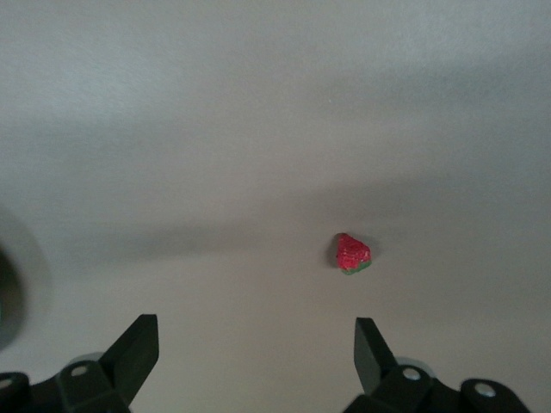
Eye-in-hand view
For the small red strawberry, the width is 3 centimeters.
The scene depth at the small red strawberry is 30 centimeters.
